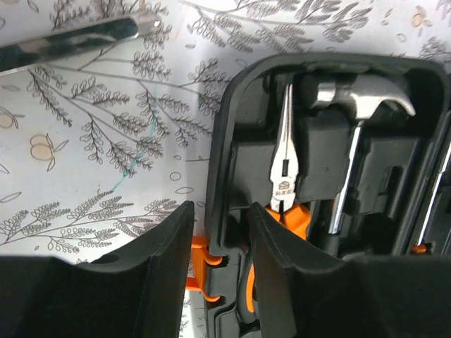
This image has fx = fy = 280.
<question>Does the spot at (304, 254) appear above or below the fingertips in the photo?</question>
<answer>Below</answer>
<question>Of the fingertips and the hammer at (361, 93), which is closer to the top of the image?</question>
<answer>The hammer at (361, 93)</answer>
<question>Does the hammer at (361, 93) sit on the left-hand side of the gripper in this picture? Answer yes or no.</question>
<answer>No</answer>
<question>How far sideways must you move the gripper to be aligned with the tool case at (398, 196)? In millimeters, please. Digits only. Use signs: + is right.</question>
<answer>127</answer>
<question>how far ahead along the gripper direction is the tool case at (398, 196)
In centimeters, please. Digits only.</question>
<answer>3</answer>
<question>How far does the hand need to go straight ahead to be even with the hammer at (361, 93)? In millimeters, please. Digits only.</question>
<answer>51</answer>
